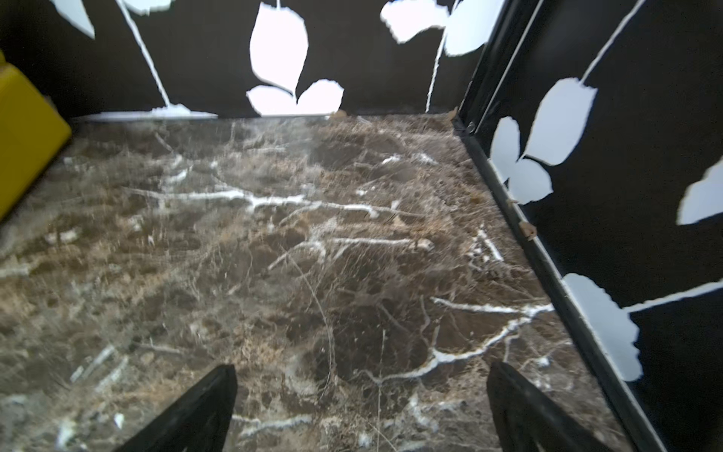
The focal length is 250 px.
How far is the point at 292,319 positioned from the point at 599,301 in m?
0.320

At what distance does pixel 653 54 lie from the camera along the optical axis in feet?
0.730

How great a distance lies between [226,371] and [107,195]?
0.295m

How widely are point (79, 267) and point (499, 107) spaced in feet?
1.759

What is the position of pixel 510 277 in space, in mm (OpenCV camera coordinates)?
(154, 43, 255)

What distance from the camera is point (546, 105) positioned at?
12.63 inches

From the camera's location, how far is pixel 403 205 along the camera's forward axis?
0.972ft

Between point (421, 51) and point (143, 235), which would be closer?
point (143, 235)

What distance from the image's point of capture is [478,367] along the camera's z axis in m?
0.208

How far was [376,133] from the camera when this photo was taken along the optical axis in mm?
365

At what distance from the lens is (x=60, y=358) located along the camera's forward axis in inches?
7.38

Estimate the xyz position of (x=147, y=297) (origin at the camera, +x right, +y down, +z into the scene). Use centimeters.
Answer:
(-17.9, 5.2, 21.6)

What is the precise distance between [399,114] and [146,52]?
1.091ft

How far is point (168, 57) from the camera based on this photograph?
30.8cm

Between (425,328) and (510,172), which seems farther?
(510,172)

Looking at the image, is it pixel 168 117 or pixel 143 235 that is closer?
pixel 143 235

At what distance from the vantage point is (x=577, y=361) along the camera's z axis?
217mm
